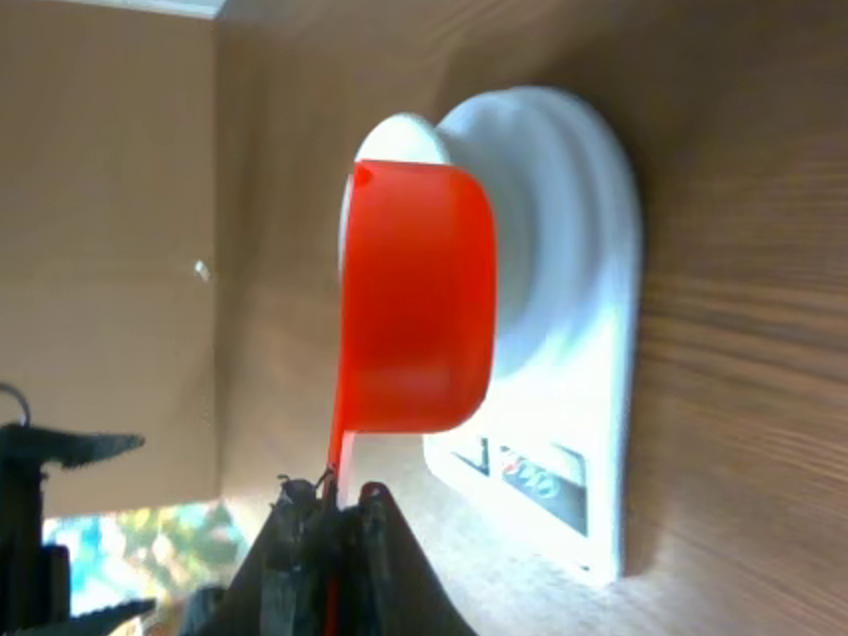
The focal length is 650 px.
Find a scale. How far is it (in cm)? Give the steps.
Pixel: (529, 459)
Edges: (479, 97), (588, 583)
Size in pixels = √((588 - 479)² + (583 - 97)²) = 498 px
Real size ≈ 22.8 cm
Distance from the camera = focal length × real size / size in pixels = 650 × 22.8 / 498 = 29.8 cm
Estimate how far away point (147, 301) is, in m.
1.073
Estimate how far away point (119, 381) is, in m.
1.066
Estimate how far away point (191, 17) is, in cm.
106.9
